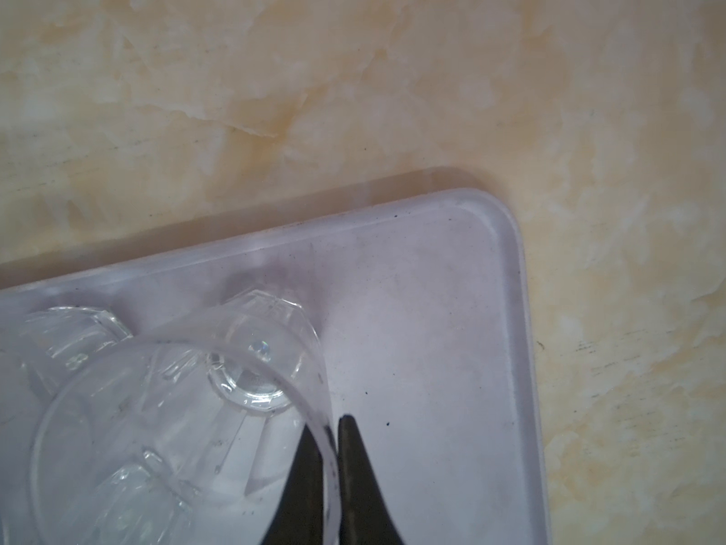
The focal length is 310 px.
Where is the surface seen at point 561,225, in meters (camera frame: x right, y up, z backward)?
(0.114, 0.026, -0.190)

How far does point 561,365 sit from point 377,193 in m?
0.153

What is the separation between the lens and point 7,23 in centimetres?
12.4

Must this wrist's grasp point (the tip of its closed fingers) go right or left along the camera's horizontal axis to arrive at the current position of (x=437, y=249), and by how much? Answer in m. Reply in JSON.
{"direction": "right", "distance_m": 0.052}

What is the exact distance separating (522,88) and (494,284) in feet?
0.333

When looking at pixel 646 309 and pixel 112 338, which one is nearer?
pixel 112 338

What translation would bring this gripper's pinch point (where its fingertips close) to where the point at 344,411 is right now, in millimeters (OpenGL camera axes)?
(-1, -31, -90)

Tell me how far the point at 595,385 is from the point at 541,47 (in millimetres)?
192

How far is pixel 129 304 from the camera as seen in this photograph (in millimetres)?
154

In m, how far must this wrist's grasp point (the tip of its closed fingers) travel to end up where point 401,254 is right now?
0.101

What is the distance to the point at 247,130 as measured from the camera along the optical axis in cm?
15.2

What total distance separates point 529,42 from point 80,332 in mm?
281

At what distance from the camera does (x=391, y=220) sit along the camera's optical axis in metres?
0.169

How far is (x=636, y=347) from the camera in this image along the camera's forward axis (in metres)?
0.214

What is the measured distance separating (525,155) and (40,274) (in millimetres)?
273

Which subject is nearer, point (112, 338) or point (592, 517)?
point (112, 338)

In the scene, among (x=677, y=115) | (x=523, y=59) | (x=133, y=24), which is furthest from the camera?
(x=677, y=115)

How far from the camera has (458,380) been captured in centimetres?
19.4

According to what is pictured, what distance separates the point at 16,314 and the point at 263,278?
13.3cm

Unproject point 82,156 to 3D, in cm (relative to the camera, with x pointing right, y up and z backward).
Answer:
(-14.4, 5.6, -14.0)

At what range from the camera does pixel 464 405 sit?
198 mm

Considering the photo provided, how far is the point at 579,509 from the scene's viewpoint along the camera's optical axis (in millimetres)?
230

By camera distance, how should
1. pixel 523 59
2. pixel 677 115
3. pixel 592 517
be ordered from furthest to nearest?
pixel 592 517 > pixel 677 115 > pixel 523 59

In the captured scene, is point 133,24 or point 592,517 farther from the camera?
point 592,517

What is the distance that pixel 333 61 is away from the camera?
15.3cm

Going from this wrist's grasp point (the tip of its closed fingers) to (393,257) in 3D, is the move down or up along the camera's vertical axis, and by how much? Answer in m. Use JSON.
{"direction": "up", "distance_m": 0.054}

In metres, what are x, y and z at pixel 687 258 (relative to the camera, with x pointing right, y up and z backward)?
(0.195, 0.009, -0.208)
